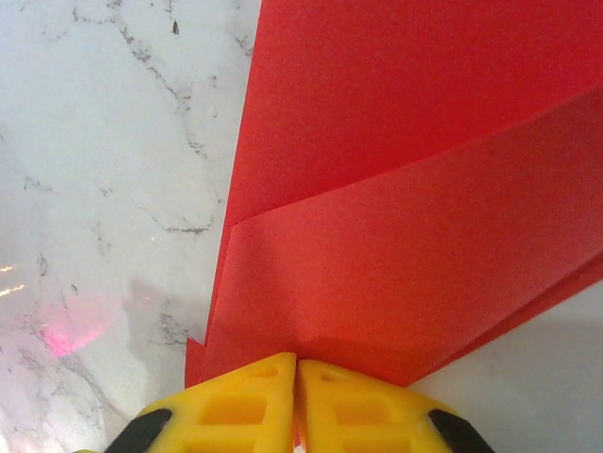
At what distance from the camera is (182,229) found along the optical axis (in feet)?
0.339

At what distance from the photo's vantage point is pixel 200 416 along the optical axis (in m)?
0.062

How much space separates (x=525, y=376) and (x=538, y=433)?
0.011 m

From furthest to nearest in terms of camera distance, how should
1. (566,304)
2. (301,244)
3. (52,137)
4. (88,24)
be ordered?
(52,137), (88,24), (301,244), (566,304)

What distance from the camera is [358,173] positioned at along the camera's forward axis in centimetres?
7.0

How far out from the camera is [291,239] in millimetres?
80

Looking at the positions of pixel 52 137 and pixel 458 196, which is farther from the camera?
pixel 52 137

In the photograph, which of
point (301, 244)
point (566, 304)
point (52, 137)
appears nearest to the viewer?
point (566, 304)

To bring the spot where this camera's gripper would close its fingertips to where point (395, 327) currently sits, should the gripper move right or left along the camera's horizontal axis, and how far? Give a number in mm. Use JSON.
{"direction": "right", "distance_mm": 18}

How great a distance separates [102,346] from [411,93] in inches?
5.97

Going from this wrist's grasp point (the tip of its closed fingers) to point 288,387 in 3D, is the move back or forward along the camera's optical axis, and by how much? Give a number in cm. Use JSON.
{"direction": "back", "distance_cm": 2.2}

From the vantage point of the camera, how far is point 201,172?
9.4cm

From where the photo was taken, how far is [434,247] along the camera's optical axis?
6.5 cm

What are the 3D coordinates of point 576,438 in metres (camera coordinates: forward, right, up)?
(0.061, 0.046, -0.035)

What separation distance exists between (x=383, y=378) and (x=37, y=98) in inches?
5.68

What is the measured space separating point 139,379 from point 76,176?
7.8 centimetres

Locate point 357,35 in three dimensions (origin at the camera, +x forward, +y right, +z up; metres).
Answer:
(0.064, 0.010, 0.034)

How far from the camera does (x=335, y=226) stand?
0.074m

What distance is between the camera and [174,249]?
10.8 centimetres

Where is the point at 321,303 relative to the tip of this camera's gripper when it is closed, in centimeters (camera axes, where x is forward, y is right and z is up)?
(-1.3, 0.4, 2.0)

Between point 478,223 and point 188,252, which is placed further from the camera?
point 188,252

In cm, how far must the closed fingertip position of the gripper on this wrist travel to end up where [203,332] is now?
3.4

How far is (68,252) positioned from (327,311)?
0.391 ft

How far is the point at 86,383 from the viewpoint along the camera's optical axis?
17.0 centimetres

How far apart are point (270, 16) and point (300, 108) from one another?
18 mm

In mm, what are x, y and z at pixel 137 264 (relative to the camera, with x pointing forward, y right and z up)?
(121, -54, -11)

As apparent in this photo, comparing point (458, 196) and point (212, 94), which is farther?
point (212, 94)
